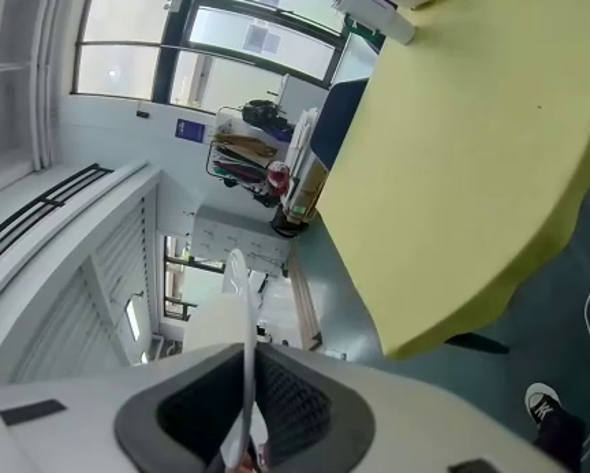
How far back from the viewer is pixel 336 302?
1.755 m

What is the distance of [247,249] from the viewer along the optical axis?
11.876 feet

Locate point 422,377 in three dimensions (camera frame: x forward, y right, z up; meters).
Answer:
(0.869, 0.678, -0.694)

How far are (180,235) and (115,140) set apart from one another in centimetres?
215.7

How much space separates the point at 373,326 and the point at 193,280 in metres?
4.693

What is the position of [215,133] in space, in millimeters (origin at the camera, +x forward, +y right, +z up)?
(2535, -1048, 1439)

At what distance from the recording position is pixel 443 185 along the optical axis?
0.346 metres

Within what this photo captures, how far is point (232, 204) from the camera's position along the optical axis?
3534 millimetres

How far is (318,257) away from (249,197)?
1.871 metres

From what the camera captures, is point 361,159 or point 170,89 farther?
point 170,89

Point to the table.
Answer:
(477, 133)

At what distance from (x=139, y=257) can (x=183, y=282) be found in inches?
61.36

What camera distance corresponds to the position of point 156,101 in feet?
8.242

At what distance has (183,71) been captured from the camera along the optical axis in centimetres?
241.4

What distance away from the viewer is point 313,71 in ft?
9.156

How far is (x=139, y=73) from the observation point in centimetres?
220.6

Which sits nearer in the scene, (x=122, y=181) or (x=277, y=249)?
(x=122, y=181)

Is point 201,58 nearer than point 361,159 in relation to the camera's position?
No
